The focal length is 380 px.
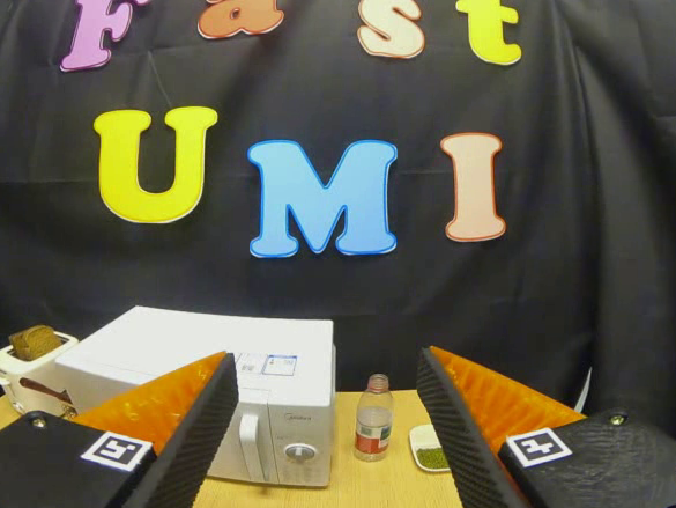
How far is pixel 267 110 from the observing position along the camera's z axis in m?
0.80

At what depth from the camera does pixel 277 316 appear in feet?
2.89

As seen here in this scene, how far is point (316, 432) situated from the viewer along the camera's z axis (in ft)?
1.42

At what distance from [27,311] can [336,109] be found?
3.478 feet

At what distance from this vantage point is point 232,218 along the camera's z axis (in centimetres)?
83.3

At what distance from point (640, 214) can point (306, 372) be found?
2.853 ft

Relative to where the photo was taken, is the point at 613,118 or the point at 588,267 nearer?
the point at 613,118

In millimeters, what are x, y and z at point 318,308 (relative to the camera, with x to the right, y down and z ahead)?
(-46, 150, 885)

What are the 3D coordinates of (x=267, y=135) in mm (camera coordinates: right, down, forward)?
(-164, -308, 808)

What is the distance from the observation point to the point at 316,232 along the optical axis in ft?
2.81

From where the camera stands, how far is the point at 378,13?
786mm

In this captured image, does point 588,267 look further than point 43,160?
Yes

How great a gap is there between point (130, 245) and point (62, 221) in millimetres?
218

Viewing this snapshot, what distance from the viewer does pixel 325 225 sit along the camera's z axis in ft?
2.81

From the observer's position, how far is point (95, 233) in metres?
0.80

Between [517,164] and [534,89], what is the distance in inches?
10.63

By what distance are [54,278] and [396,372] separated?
0.95 metres

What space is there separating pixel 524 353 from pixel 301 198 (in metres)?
0.78

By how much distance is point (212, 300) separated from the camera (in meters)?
0.86

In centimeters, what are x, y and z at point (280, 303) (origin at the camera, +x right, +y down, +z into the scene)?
(-13.7, 13.8, 87.6)
